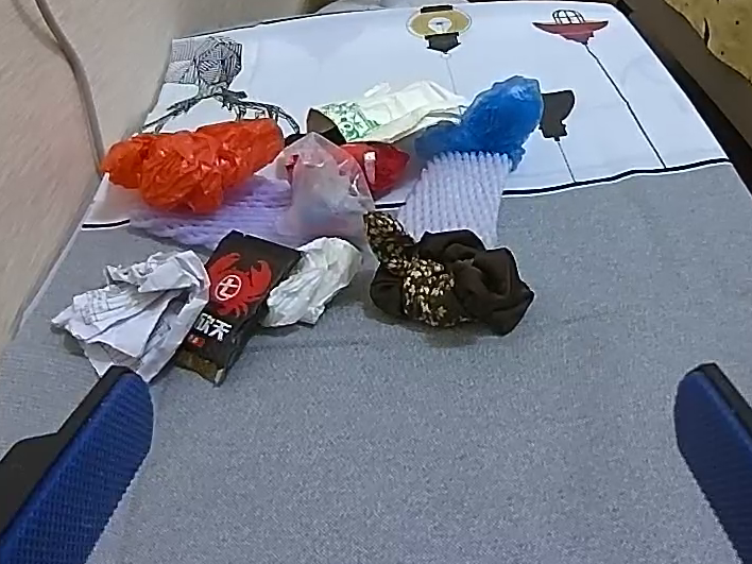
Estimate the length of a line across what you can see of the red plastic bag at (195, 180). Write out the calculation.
Actual span: about 5.3 cm
Edge pixels: (188, 131), (200, 212)
Apparent span = sqrt((200 - 188)^2 + (212 - 131)^2) = 82 px
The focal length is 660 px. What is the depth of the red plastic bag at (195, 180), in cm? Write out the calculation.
Depth = focal length * actual span / apparent span = 660 * 5.3 / 82 = 42.7 cm
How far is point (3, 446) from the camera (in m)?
0.28
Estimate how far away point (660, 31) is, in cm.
108.6
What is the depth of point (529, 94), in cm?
42.5
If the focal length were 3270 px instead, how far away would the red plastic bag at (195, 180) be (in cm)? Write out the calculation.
Depth = focal length * actual span / apparent span = 3270 * 5.3 / 82 = 211.4 cm
